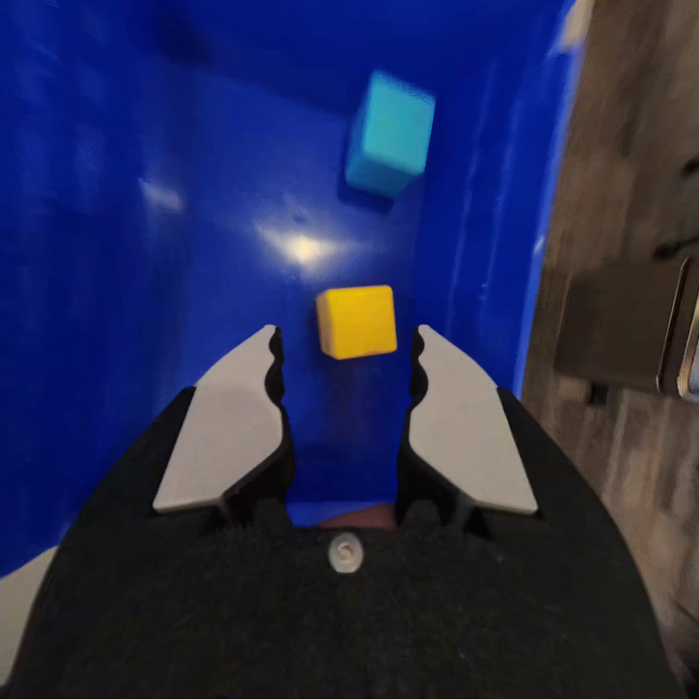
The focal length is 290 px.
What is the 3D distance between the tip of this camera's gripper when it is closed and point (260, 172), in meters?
0.131

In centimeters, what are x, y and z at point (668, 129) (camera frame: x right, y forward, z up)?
(136.2, 125.3, 93.9)

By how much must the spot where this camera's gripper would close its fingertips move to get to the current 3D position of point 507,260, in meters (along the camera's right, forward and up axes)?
(0.082, 0.007, 0.036)

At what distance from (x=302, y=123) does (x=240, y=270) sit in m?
0.107

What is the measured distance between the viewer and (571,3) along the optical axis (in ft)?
0.443

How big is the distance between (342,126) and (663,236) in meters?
1.820

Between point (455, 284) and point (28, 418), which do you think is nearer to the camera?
point (28, 418)

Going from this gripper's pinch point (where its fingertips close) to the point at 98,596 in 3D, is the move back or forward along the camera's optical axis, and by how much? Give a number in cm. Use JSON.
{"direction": "back", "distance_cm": 9.6}

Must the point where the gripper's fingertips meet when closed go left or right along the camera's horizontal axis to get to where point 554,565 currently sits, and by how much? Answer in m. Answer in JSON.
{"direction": "right", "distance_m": 0.036}

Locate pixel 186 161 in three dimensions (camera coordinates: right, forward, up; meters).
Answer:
(-0.100, 0.180, 0.115)

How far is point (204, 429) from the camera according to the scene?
0.248 ft

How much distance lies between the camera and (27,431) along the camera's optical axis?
0.113m

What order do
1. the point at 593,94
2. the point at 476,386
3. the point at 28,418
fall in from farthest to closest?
the point at 593,94 > the point at 28,418 > the point at 476,386

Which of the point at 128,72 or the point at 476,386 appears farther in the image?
the point at 128,72

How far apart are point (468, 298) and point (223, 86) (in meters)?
0.198

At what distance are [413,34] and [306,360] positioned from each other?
20.0cm

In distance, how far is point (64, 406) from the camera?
13.0 centimetres

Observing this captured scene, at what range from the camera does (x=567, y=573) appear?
0.165 feet

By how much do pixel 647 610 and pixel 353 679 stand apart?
4.7cm

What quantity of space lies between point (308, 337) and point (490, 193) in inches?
5.60

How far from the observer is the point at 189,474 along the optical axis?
0.065 metres

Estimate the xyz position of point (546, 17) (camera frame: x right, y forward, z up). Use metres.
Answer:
(0.096, 0.142, 0.161)

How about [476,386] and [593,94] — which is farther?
[593,94]

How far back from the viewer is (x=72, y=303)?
0.126 m

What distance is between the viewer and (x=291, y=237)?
0.666 ft

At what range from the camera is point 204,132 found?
7.12 inches

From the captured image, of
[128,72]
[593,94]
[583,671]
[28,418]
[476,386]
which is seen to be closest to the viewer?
[583,671]
